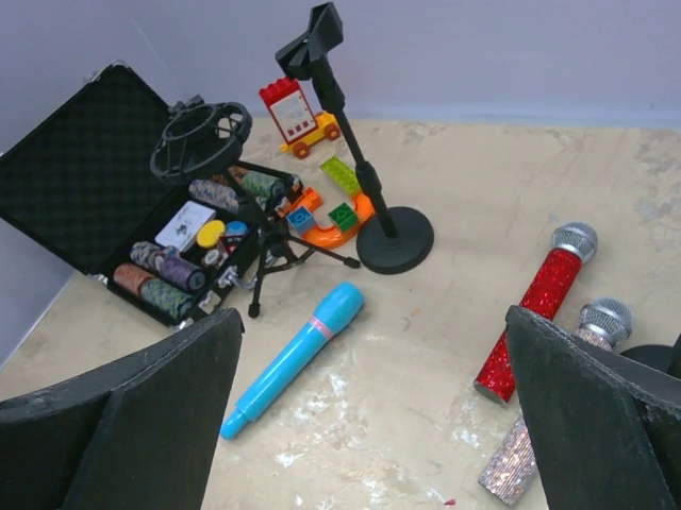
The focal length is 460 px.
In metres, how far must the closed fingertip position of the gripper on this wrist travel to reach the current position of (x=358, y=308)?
0.433

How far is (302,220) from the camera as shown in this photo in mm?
687

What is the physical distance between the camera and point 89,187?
29.63 inches

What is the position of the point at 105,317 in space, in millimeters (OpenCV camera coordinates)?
(-376, 100, 767)

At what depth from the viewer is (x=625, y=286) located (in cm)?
49.7

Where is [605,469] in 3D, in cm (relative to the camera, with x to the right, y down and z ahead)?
(4.9, 4.0, 8.1)

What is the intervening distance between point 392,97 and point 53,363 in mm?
702

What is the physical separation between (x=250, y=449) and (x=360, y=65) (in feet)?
2.032

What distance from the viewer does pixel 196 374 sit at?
11.5cm

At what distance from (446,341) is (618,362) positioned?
17.96 inches

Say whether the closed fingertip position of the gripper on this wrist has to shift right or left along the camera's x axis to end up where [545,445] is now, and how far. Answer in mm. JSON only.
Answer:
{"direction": "right", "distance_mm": 42}

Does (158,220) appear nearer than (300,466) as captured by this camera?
No

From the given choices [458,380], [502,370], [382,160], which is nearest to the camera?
[502,370]

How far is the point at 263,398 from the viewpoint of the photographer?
55.0cm

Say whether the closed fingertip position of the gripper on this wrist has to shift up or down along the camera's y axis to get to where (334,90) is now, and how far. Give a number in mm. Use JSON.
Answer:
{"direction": "up", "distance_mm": 187}

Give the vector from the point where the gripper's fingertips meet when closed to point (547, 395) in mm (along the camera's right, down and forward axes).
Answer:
(41, 6, -39)

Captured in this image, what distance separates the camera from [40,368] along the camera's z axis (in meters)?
0.749

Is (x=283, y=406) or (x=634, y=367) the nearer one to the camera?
(x=634, y=367)

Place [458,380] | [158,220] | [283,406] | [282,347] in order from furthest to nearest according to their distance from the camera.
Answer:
[158,220] > [282,347] > [283,406] > [458,380]

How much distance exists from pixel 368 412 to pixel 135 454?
0.462 m

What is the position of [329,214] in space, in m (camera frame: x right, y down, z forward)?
(-0.015, -0.059, 0.668)

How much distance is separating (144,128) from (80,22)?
10.24 inches

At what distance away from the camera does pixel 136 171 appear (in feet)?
2.603

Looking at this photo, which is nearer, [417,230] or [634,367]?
[634,367]

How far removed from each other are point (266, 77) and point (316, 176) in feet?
0.883

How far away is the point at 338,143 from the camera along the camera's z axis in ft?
2.678

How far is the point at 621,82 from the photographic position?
0.610 m
